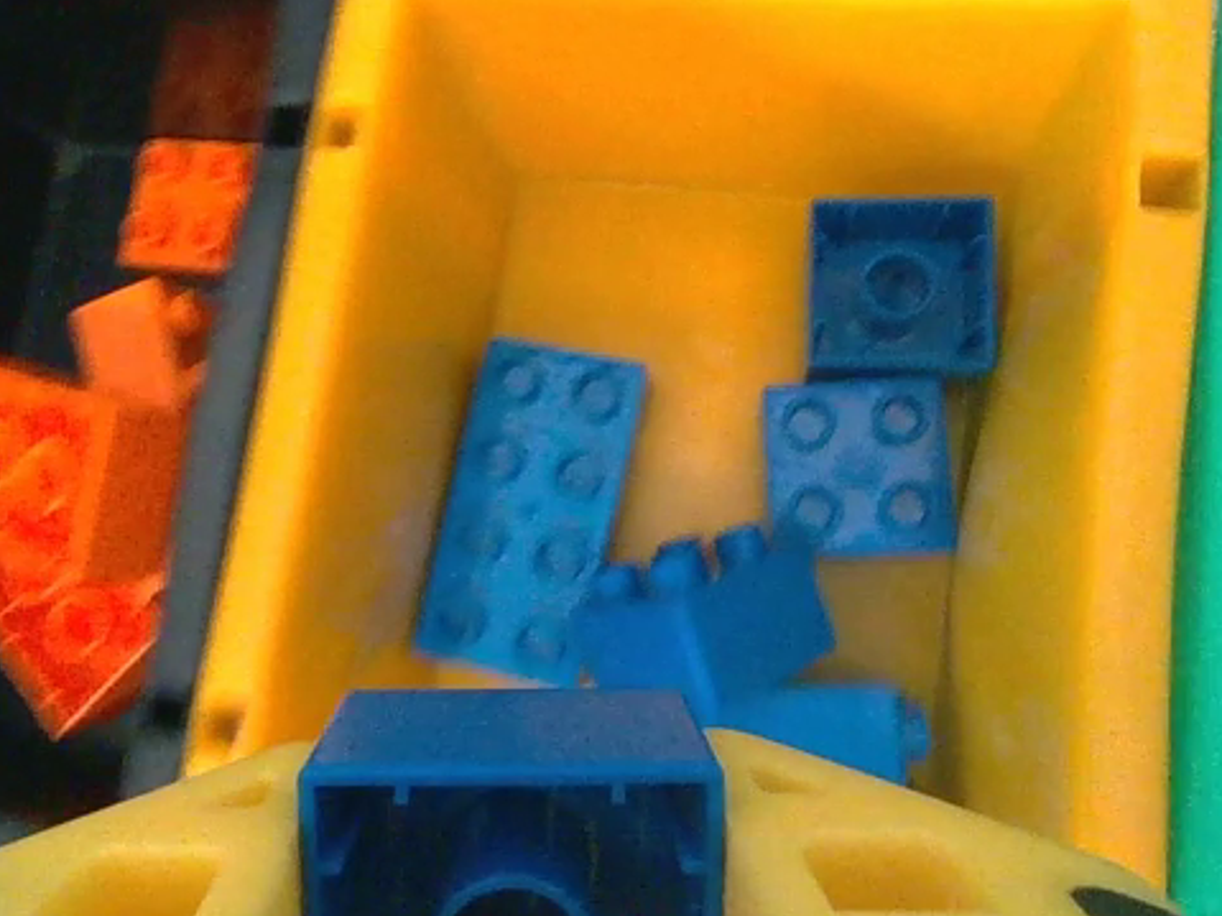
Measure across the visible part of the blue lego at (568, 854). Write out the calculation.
Physical size ≈ 3.1 cm
Endpoints: (302, 854), (723, 854)
Size in the image = 723 - 302 = 421 px
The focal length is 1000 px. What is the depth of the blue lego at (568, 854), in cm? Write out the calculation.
Distance from the camera = focal length · physical size / size in the image = 1000 · 3.1 / 421 = 7.4 cm
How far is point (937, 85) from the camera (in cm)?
15.1
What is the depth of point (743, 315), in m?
0.204
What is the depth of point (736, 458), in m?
0.202
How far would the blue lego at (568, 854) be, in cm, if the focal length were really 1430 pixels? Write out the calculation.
Distance from the camera = focal length · physical size / size in the image = 1430 · 3.1 / 421 = 10.5 cm
